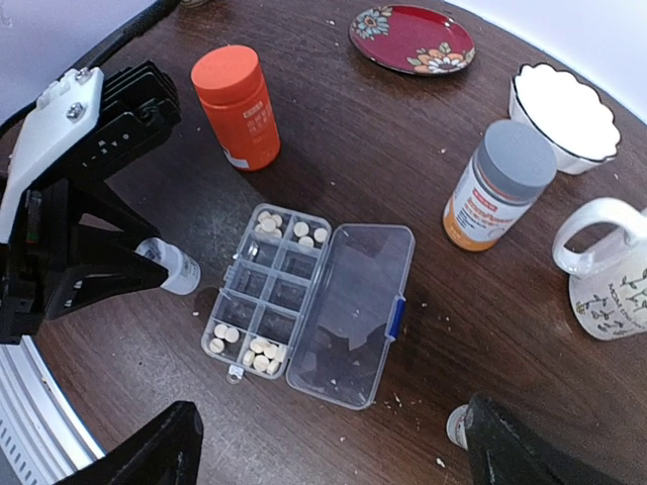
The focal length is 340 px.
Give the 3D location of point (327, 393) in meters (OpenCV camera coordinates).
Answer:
(-0.001, 0.101, 0.211)

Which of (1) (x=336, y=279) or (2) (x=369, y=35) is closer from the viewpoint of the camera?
(1) (x=336, y=279)

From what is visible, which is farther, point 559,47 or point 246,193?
point 559,47

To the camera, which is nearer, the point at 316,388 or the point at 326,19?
the point at 316,388

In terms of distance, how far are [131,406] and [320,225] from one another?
0.22 metres

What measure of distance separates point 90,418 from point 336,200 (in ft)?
0.98

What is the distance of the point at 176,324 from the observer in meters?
0.26

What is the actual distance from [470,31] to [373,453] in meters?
0.51

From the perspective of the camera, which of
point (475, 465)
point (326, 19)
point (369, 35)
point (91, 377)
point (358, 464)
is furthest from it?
point (326, 19)

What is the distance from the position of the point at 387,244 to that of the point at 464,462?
0.586ft

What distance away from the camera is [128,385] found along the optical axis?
0.24 m

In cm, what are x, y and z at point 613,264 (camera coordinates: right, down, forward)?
(20.8, 1.8, 19.0)

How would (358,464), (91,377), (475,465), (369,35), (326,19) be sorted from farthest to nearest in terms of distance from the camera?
(326,19), (369,35), (91,377), (358,464), (475,465)

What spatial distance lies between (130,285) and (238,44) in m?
0.36

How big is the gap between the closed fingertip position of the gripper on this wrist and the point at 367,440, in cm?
15.9

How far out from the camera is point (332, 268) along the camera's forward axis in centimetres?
26.0

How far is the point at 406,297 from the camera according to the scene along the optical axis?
0.853ft

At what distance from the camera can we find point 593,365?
0.23 meters

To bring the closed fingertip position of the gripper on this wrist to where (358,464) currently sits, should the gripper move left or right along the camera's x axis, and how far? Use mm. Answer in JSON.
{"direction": "right", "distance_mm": 20}

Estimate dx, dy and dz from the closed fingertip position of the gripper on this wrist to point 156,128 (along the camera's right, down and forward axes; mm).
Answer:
(-61, -93, 12)

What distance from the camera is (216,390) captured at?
0.776ft

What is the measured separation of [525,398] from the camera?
22.2 centimetres

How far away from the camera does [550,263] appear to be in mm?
264

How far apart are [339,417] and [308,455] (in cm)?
3.7

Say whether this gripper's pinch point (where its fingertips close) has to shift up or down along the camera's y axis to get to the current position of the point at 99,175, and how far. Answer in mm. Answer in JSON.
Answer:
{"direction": "up", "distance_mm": 79}

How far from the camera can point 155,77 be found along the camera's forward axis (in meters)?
0.10

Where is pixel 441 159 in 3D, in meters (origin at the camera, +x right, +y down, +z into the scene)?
(0.107, -0.077, 0.309)
